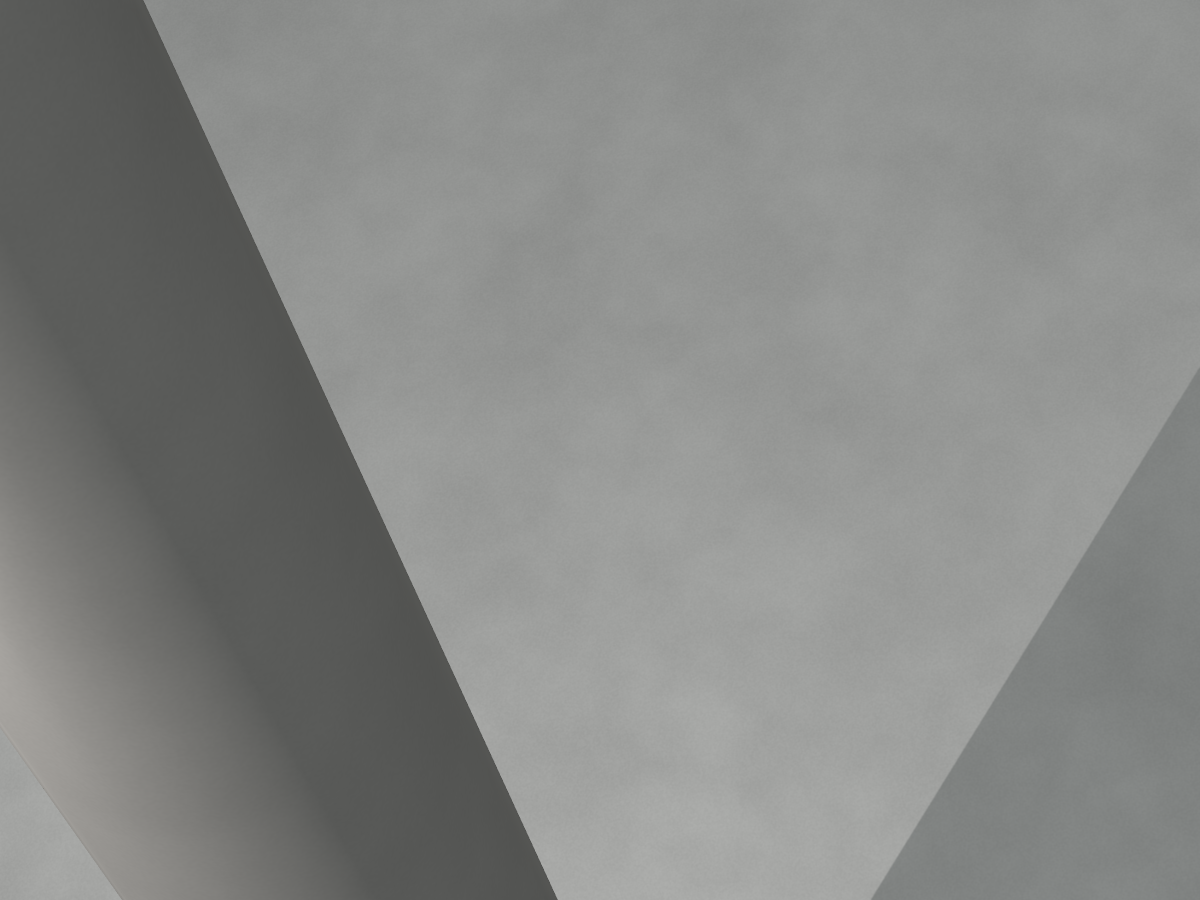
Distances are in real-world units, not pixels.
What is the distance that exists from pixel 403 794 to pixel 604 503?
45.6cm

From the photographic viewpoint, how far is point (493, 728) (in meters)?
0.919

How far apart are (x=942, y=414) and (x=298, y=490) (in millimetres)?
516

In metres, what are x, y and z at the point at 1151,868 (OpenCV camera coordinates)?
(0.151, 0.114, 0.852)

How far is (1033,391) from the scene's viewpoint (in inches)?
36.42

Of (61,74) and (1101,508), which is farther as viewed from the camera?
(1101,508)

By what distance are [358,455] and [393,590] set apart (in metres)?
0.501

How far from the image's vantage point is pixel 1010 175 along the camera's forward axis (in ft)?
3.149

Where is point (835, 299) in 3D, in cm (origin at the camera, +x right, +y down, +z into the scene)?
(7.2, -4.6, 95.5)

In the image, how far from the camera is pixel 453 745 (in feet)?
1.657

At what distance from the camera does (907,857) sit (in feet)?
2.854

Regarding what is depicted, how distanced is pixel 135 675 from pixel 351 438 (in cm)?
54.4

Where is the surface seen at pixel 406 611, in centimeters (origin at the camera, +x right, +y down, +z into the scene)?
(-3.0, 2.5, 47.9)

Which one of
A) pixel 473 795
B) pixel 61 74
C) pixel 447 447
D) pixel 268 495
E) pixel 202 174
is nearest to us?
pixel 61 74

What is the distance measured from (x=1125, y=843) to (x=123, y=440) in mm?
515

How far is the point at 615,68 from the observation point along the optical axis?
1.014 metres

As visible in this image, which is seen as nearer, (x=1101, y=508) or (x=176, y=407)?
(x=176, y=407)

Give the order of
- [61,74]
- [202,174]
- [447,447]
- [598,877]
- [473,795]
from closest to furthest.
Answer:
[61,74] < [202,174] < [473,795] < [598,877] < [447,447]

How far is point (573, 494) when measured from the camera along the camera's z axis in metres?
0.947

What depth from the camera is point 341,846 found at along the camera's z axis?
1.588ft

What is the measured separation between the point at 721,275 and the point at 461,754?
18.71 inches

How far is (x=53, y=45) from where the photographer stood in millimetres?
354

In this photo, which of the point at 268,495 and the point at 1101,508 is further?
the point at 1101,508
